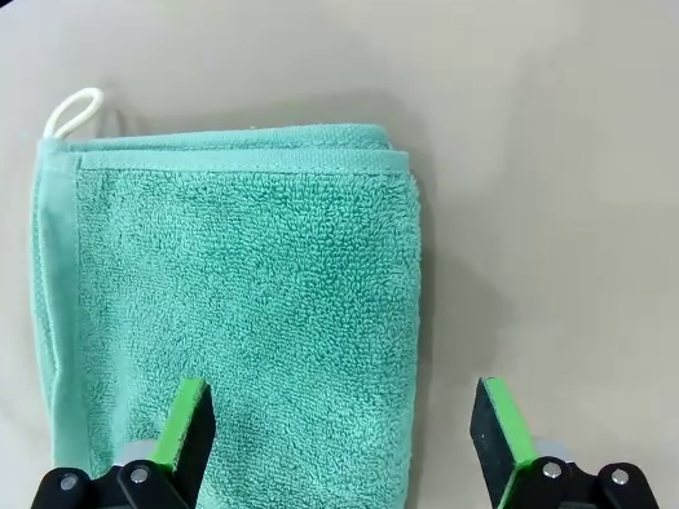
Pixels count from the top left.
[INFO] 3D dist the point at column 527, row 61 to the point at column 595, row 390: 11 centimeters
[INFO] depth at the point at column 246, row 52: 16 centimeters
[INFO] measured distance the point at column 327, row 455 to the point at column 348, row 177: 9 centimeters
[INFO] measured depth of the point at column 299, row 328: 15 centimeters
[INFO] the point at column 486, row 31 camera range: 13 centimeters
